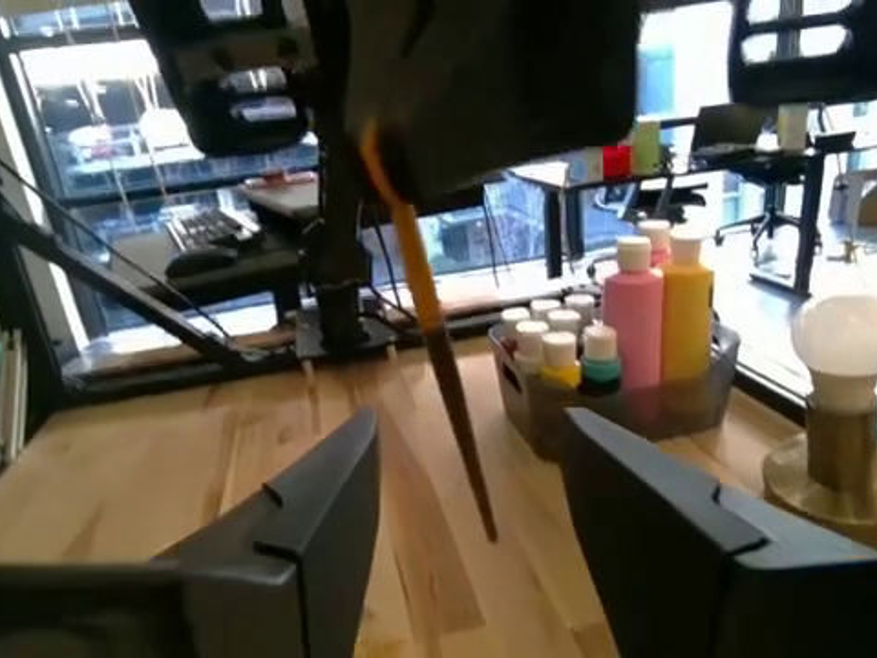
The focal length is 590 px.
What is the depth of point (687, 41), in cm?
340.0
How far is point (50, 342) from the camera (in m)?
0.68
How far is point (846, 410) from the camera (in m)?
0.37
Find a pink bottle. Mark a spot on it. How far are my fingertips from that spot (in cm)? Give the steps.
Where the fingertips would meet: at (482, 429), depth ~ 10.9 cm
Pink bottle: at (634, 286), depth ~ 48.8 cm
Forward = object depth - fingertip depth = 48.8 - 10.9 = 37.9 cm
Right of the fingertips ~ 16.2 cm
Down from the fingertips ~ -5.4 cm
Distance = sqrt(forward**2 + right**2 + down**2) = sqrt(37.9**2 + 16.2**2 + (-5.4)**2) = 41.6 cm
